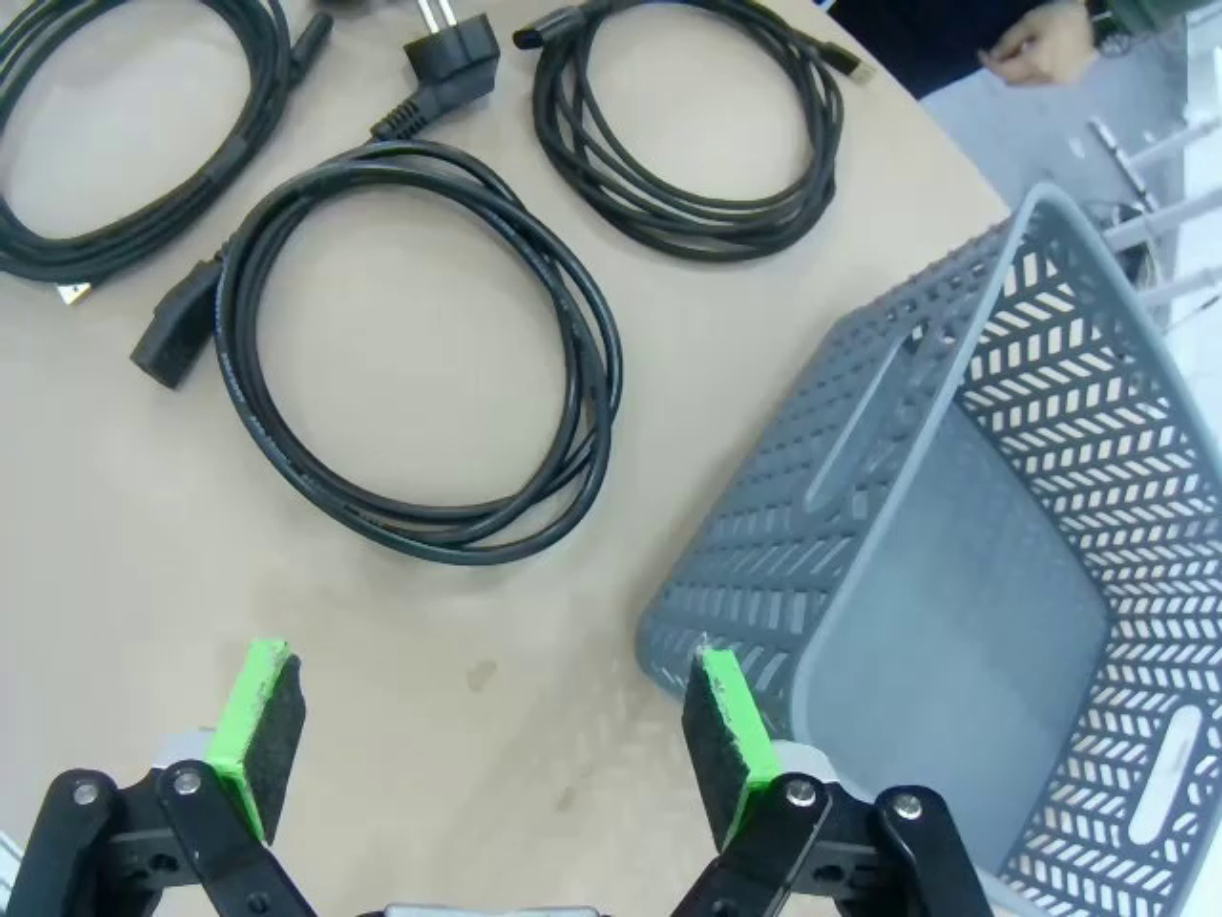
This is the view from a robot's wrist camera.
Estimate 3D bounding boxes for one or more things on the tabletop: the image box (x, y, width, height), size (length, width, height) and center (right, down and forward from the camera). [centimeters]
- coiled black cable: [216, 141, 406, 424], [16.7, 13.3, 2.2], [-6.8, -4.1, 24.3] cm

